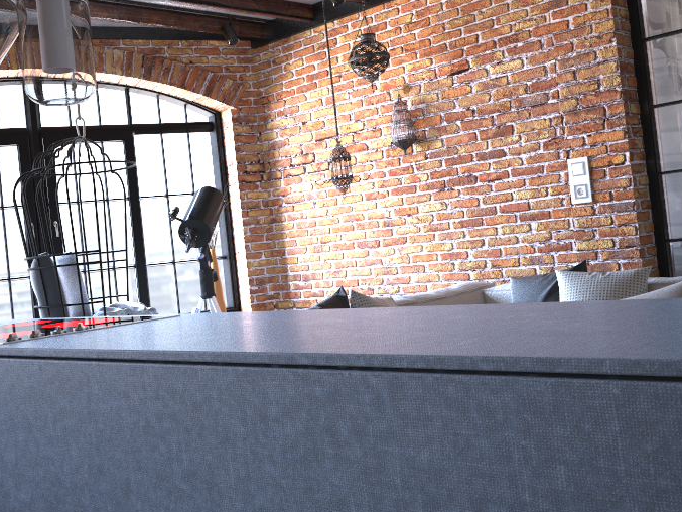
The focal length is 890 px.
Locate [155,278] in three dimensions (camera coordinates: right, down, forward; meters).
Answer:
(-9.10, 1.11, 43.58)

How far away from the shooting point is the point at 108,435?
1656 millimetres

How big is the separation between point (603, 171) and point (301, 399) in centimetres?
410

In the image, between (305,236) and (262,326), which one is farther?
(305,236)

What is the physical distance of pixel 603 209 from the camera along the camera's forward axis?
506 centimetres

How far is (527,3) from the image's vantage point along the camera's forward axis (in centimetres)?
527

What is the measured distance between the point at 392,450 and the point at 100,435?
28.5 inches

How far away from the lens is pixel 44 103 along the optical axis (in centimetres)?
241

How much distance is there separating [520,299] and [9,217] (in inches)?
1588

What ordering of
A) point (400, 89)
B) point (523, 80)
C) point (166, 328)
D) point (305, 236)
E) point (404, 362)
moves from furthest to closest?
1. point (305, 236)
2. point (400, 89)
3. point (523, 80)
4. point (166, 328)
5. point (404, 362)

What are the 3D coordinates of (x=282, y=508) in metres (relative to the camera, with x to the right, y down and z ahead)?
(-0.09, 0.37, 1.34)

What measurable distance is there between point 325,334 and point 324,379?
26cm

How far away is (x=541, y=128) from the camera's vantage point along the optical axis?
528 cm

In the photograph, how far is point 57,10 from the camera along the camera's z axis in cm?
234

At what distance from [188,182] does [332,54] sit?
126ft

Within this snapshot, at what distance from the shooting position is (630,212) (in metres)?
4.96

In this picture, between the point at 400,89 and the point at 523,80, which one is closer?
the point at 523,80

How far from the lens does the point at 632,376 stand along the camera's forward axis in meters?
0.95

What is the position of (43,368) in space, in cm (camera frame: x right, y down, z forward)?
(-61, 23, 181)

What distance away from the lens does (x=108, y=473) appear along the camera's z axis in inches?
65.6

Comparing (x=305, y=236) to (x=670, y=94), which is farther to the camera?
(x=305, y=236)

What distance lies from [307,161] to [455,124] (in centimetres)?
136

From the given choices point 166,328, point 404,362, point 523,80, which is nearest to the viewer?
point 404,362
